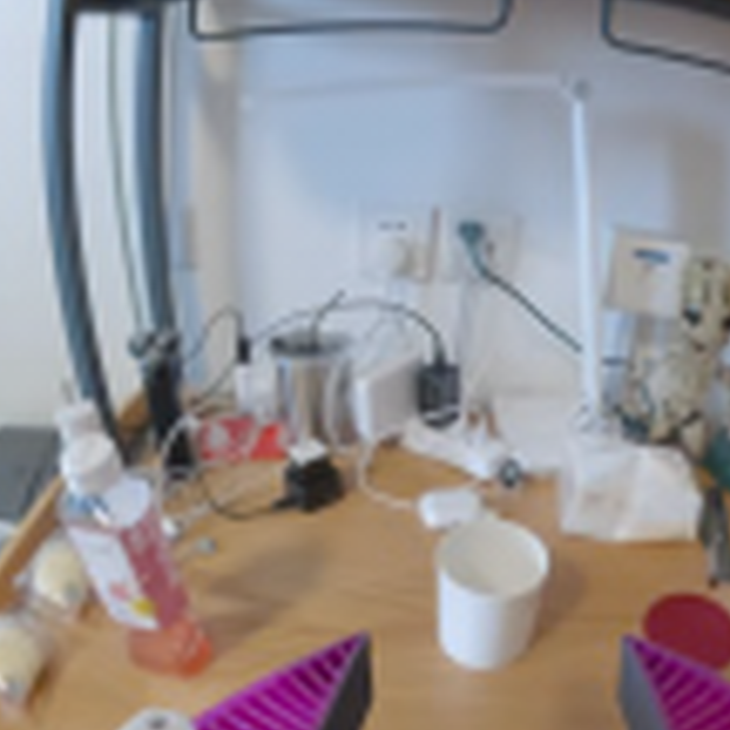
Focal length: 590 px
Which one is farther, camera-wise: the spot at (368, 57) or the spot at (348, 598)? Answer: The spot at (368, 57).
Check whether the spot at (692, 70) lies at a greater depth than the bottle @ (131, 544). Yes or no? Answer: Yes.
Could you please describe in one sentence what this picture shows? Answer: A blurry view of a cluttered wooden desk against a pale wall, with a bottle, a cup, chargers and tangled cables, and the gripper's two jaws at the bottom edge.
Range to the spot at (125, 550)? [metres] Answer: 0.327 m.
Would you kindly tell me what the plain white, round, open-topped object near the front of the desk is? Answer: A white cup
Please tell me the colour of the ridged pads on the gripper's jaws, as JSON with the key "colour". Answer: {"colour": "purple"}
What's the as-the-crow-flies distance from the bottle @ (131, 544) to the spot at (368, 57)? [metres] Answer: 0.506 m.
